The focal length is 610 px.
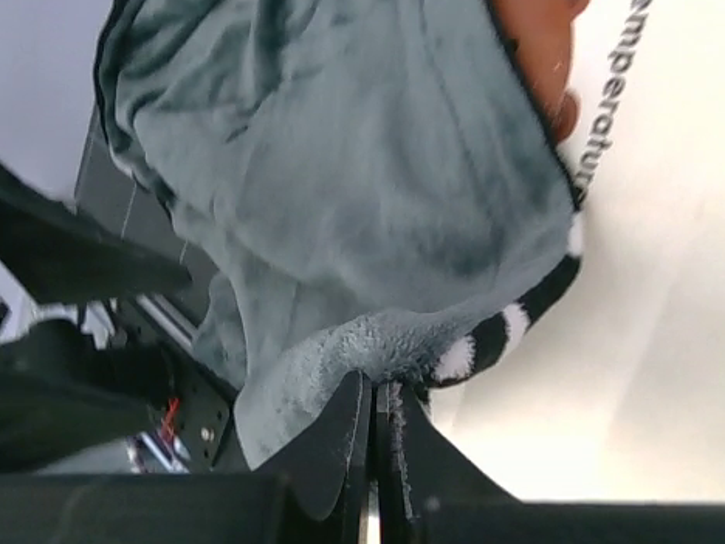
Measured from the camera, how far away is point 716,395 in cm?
21.2

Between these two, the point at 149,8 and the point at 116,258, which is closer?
the point at 116,258

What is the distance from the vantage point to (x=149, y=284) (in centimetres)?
28.6

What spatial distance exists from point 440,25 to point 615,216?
0.125m

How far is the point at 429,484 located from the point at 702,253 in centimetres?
18.3

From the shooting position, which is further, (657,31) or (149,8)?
(149,8)

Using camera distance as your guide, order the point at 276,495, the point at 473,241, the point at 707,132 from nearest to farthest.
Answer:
the point at 276,495 < the point at 707,132 < the point at 473,241

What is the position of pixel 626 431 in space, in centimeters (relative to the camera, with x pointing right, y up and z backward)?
(10.5, -6.3, -23.2)

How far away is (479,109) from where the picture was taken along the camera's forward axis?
0.878 ft

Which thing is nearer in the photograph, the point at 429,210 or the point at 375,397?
the point at 375,397

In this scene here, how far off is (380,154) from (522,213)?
0.095m

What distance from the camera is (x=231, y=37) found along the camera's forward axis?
0.521 metres

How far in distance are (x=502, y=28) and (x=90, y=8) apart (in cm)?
57.5

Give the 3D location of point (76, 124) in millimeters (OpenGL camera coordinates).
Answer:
(-327, 168, -715)

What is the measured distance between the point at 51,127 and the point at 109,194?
0.503ft

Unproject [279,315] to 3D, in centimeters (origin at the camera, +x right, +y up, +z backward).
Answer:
(-5.5, -2.9, -40.3)

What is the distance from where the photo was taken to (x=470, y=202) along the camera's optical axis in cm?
27.3

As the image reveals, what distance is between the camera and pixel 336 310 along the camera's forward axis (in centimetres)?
35.4

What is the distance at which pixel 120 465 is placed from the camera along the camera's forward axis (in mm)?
627

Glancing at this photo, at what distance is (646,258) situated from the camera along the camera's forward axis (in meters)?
0.228

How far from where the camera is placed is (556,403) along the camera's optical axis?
0.833ft

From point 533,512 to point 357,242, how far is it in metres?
0.292

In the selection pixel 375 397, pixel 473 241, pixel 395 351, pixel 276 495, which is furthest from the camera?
pixel 473 241
